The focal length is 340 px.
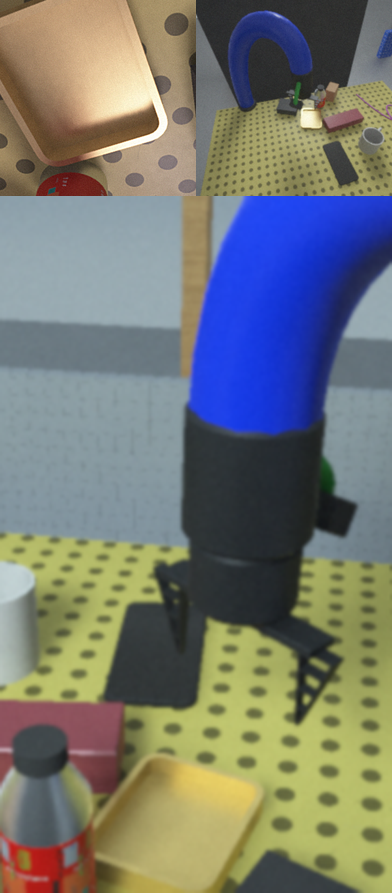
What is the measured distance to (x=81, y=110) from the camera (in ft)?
0.75

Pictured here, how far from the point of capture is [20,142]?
0.25m

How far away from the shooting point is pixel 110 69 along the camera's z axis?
0.21 m

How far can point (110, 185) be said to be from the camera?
267mm

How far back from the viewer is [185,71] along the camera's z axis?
216mm

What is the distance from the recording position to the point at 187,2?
0.19m
